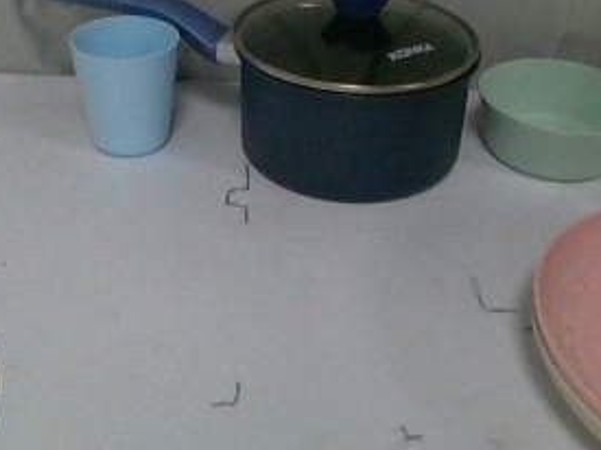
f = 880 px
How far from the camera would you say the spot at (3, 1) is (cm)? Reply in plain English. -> The distance between the lens and the spot at (3, 1) is 66.5 centimeters.
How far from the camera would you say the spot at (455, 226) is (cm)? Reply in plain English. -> The distance between the lens and the spot at (455, 226) is 57.3 centimeters.
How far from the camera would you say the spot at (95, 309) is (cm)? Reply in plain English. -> The distance between the lens and the spot at (95, 309) is 49.2 centimeters.
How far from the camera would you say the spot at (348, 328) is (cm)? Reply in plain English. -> The distance between the lens and the spot at (348, 328) is 48.8 centimeters.
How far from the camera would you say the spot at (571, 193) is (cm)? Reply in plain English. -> The distance between the lens and the spot at (571, 193) is 61.2 centimeters.
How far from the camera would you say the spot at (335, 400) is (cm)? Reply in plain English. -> The distance between the lens and the spot at (335, 400) is 44.4 centimeters.
